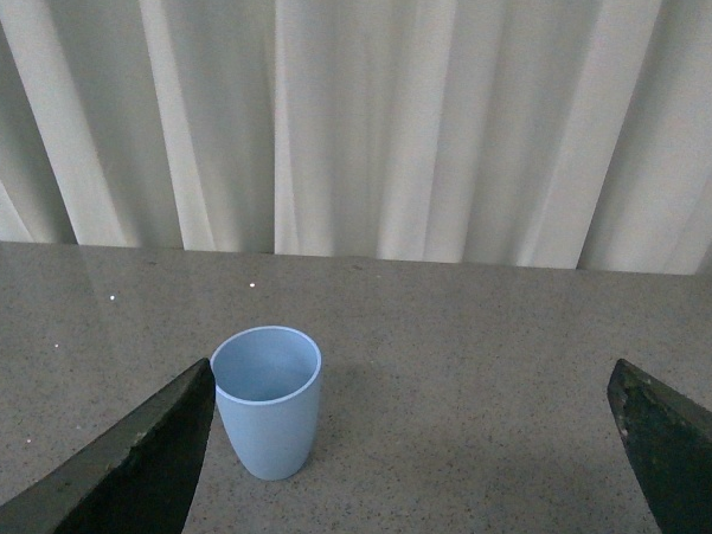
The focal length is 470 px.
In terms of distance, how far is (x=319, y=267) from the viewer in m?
0.670

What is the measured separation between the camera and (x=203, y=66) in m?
0.543

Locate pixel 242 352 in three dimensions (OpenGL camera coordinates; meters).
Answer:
(-0.088, -0.066, -0.367)

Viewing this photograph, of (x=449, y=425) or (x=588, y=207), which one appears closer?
(x=449, y=425)

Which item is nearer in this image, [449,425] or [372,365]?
[449,425]

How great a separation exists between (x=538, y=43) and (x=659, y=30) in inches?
5.08

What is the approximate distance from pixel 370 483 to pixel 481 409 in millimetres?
133

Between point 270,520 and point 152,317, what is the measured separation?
0.994 ft

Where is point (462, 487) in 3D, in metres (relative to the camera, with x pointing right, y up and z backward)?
(0.084, -0.174, -0.367)

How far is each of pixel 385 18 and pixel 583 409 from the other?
45.9 centimetres

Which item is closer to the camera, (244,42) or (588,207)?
(244,42)

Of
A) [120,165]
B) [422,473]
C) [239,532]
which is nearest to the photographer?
[239,532]

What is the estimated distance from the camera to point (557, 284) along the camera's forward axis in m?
0.638

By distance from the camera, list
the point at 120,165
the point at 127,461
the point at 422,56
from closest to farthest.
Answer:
the point at 127,461 → the point at 422,56 → the point at 120,165

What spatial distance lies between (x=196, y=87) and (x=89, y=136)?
0.159 meters

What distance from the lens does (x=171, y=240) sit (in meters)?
0.718

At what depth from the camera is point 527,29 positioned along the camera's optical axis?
1.696 feet

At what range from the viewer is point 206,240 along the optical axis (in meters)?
0.674

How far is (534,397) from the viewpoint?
45.2 centimetres

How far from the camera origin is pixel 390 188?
62.4 cm

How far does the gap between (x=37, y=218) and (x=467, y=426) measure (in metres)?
0.652

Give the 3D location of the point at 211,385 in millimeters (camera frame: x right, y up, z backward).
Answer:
(-30, -25, -98)

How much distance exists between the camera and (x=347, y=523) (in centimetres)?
34.0
